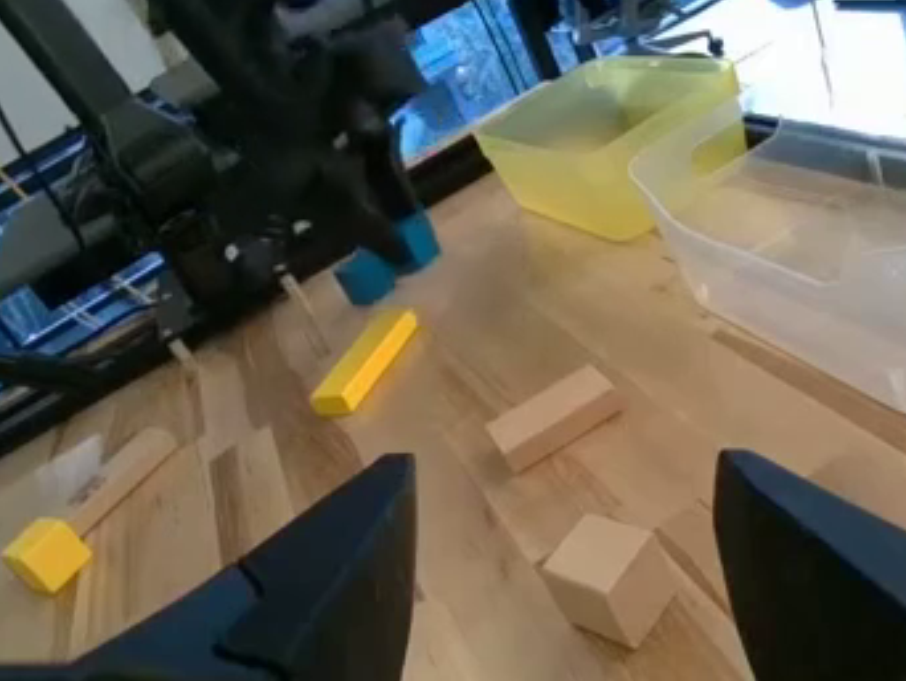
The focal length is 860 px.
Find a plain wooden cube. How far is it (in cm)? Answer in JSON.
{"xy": [605, 565], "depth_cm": 29.2}
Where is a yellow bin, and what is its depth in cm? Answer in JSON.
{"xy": [581, 123], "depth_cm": 73.2}
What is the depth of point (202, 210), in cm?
70.4
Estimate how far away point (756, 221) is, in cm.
50.3
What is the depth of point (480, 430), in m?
0.446
